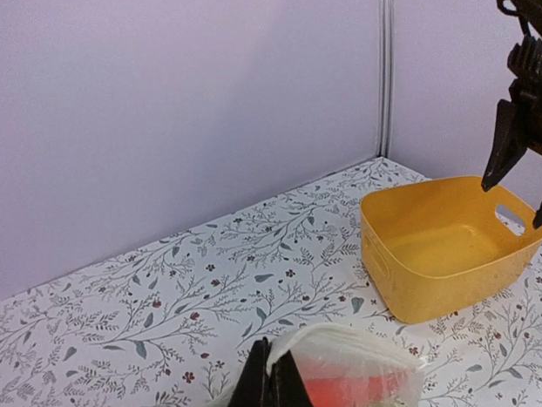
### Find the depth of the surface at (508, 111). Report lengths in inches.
7.4in.

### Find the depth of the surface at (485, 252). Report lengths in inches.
18.3in.

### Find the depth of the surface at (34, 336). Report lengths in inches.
14.7in.

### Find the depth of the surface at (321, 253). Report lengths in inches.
20.7in.

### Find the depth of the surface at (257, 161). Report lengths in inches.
26.1in.

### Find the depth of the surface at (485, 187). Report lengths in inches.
8.3in.

